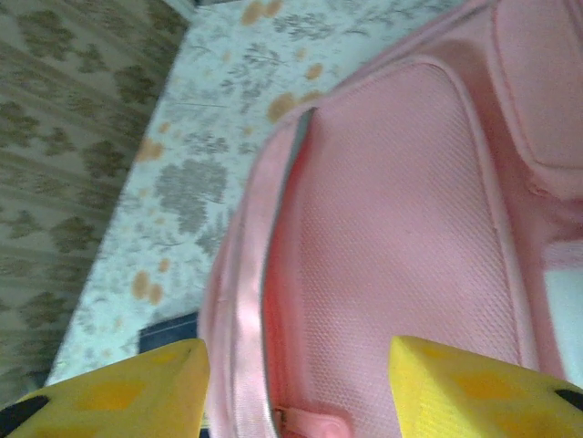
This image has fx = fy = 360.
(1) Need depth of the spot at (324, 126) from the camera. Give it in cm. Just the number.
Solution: 21.1
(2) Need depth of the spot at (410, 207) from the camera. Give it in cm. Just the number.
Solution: 16.0
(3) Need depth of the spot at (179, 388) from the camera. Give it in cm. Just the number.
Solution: 7.3
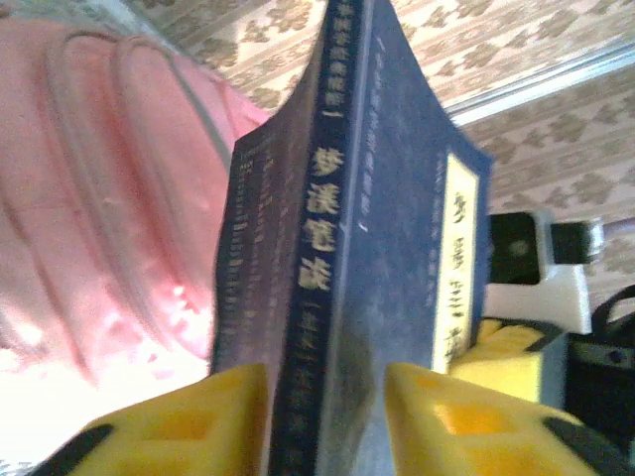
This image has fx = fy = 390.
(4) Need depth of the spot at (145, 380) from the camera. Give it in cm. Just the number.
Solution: 23.3
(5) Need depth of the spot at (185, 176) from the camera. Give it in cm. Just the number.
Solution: 25.6
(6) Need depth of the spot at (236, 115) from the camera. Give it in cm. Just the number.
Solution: 40.5
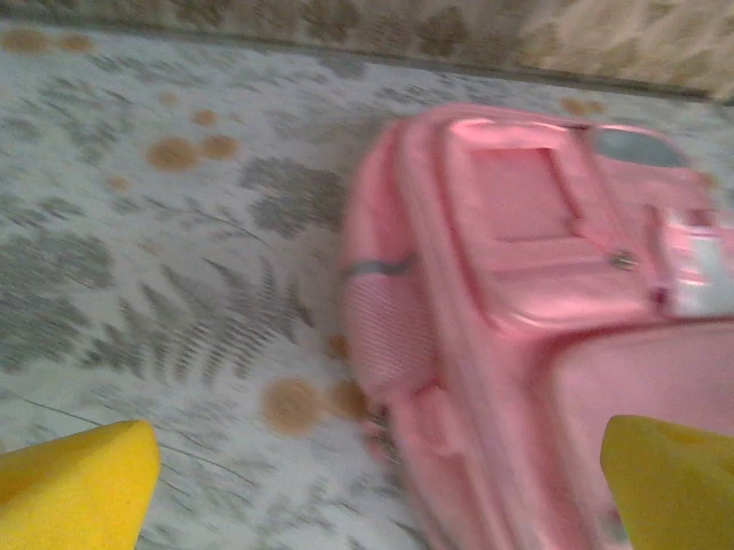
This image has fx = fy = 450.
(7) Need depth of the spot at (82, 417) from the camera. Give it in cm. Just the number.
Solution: 27.2
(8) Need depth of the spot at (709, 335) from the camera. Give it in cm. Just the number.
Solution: 27.8
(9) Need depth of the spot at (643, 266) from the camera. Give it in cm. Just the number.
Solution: 28.3
